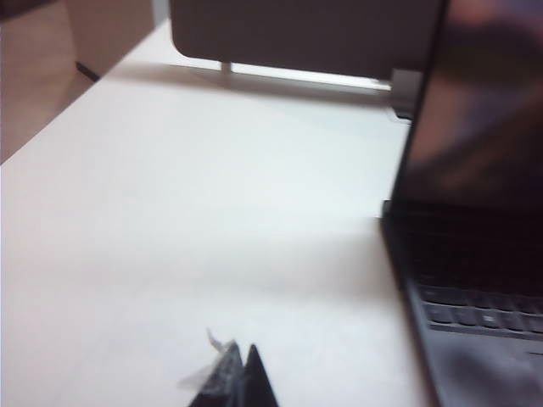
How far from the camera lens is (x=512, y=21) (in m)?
0.309

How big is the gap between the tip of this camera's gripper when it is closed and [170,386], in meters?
0.192

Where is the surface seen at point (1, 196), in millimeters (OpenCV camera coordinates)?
(-288, -9, 401)

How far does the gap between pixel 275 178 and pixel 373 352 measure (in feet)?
0.813

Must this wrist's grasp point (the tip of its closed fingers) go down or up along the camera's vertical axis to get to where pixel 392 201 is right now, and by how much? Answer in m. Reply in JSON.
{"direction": "up", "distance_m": 0.041}

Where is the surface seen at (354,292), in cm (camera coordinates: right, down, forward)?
(6.6, 7.8, 33.8)

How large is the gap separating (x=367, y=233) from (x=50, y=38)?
12.412ft

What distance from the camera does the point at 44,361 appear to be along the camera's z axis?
0.860 feet

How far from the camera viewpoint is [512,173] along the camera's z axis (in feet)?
1.228

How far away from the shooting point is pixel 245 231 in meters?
0.393

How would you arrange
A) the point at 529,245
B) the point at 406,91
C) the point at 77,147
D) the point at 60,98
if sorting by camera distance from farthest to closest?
the point at 60,98 → the point at 406,91 → the point at 77,147 → the point at 529,245

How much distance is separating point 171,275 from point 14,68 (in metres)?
3.171

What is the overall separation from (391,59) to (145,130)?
0.461 m

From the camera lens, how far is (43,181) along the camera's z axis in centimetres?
42.9

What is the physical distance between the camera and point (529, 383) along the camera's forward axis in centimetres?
26.2

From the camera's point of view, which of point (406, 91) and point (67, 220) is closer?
point (67, 220)

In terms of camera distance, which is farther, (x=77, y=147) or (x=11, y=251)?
(x=77, y=147)

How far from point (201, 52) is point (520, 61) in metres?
0.583

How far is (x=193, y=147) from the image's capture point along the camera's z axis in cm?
52.1

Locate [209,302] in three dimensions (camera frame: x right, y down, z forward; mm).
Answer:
(-56, 80, 315)

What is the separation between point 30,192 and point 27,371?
0.222 metres

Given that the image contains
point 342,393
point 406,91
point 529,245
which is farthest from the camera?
point 406,91

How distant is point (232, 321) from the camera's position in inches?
11.88

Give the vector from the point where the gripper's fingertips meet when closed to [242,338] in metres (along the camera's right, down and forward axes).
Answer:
(-0.018, 0.063, 0.196)

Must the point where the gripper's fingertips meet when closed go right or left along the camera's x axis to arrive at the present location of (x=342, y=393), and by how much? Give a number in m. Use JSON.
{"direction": "right", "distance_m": 0.052}

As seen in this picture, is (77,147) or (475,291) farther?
(77,147)

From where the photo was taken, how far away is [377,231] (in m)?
0.412
